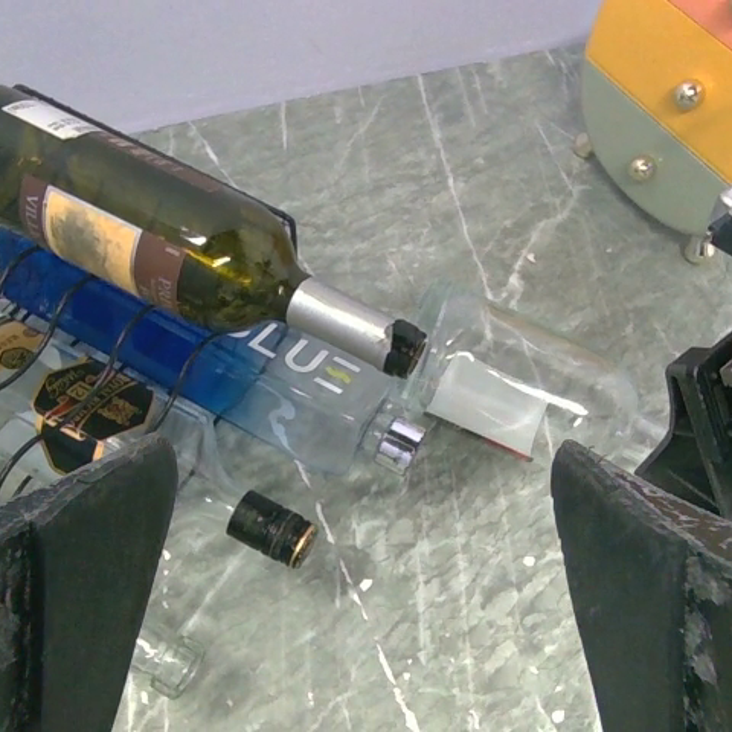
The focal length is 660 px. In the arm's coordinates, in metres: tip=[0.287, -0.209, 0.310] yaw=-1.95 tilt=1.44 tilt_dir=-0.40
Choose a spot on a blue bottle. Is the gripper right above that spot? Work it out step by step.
Blue bottle: at (247, 372)
Going straight down, the gripper lands at: (307, 653)
Offset right in the image ≈ -0.051 m
Offset up in the image ≈ 0.150 m
Image right, in the arm's axes = (cos(yaw), sin(yaw)) = (cos(-1.95), sin(-1.95)) = (-0.370, -0.929)
Image up, in the arm's axes = (-sin(yaw), cos(yaw)) = (0.929, -0.370)
Move = offset right * image right + offset up * image up = -0.051 * (-0.370, -0.929) + 0.150 * (0.929, -0.370) = (0.158, -0.008) m
New position = tip + move = (0.287, -0.209) + (0.158, -0.008) = (0.445, -0.217) m
Distance to move = sqrt(0.158^2 + (-0.008)^2) = 0.158 m
Lined up (within 0.02 m)? 0.158 >= 0.02, so no
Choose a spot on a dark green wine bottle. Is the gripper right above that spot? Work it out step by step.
Dark green wine bottle: at (141, 229)
Going straight down, the gripper lands at: (307, 653)
Offset right in the image ≈ -0.103 m
Offset up in the image ≈ 0.169 m
Image right, in the arm's axes = (cos(yaw), sin(yaw)) = (cos(-1.95), sin(-1.95)) = (-0.370, -0.929)
Image up, in the arm's axes = (-sin(yaw), cos(yaw)) = (0.929, -0.370)
Move = offset right * image right + offset up * image up = -0.103 * (-0.370, -0.929) + 0.169 * (0.929, -0.370) = (0.195, 0.033) m
New position = tip + move = (0.287, -0.209) + (0.195, 0.033) = (0.482, -0.176) m
Distance to move = sqrt(0.195^2 + 0.033^2) = 0.198 m
Lined up (within 0.02 m)? 0.198 >= 0.02, so no
